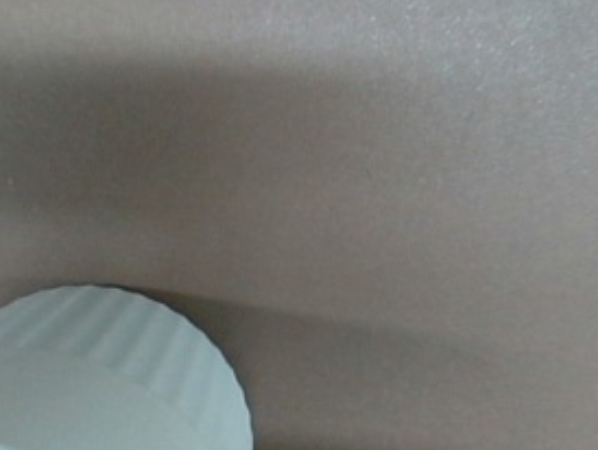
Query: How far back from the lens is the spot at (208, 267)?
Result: 19.7 centimetres.
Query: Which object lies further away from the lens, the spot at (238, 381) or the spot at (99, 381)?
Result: The spot at (238, 381).
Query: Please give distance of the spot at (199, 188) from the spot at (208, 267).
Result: 1.8 centimetres.
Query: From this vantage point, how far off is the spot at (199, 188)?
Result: 19.4 centimetres.
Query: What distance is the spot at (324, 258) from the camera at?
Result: 19.6 centimetres.
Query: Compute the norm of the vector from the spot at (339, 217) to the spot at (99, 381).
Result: 7.4 centimetres.
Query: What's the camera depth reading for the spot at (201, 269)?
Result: 19.7 centimetres.
